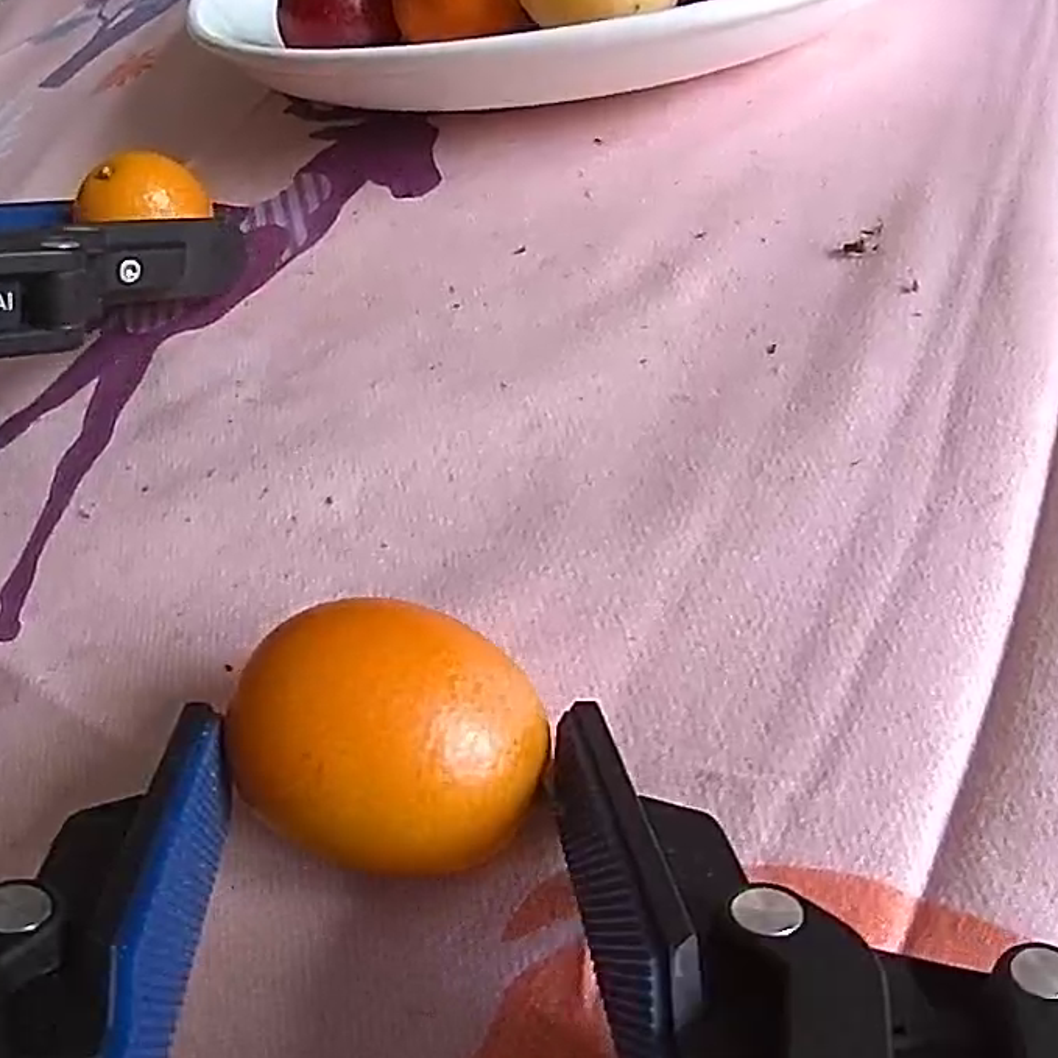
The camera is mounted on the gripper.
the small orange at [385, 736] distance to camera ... 11.0 centimetres
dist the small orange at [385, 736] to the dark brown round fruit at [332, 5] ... 22.4 centimetres
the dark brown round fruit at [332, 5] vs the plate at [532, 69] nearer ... the plate
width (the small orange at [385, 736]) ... 4.0 centimetres
